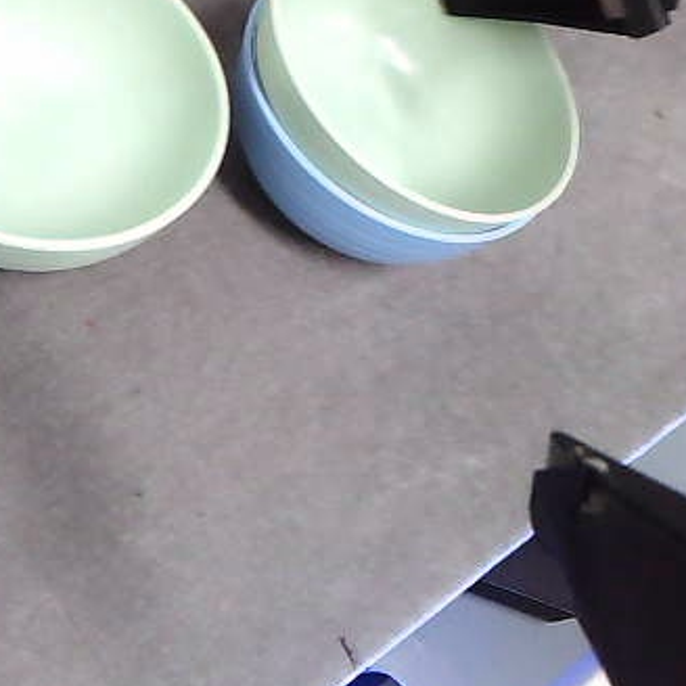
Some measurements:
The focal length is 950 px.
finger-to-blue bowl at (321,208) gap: 22 centimeters
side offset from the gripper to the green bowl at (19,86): left: 8 centimeters
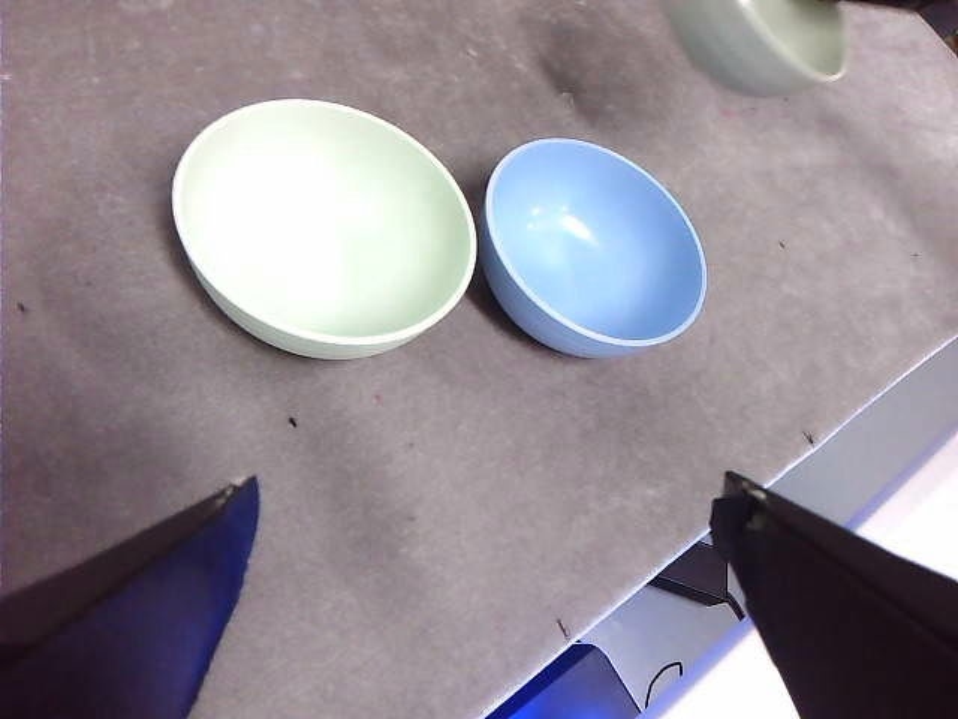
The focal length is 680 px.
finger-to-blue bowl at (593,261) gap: 32 centimeters
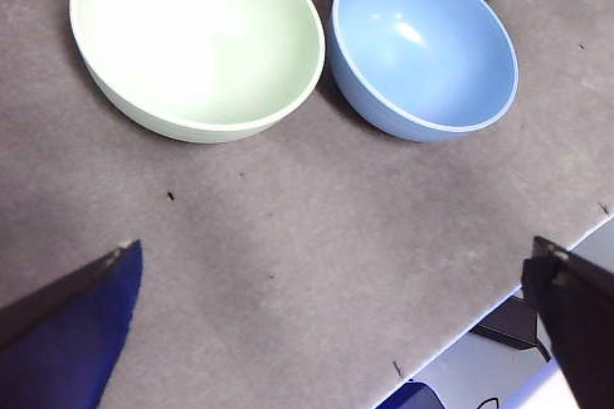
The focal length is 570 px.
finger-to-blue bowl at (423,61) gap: 32 centimeters
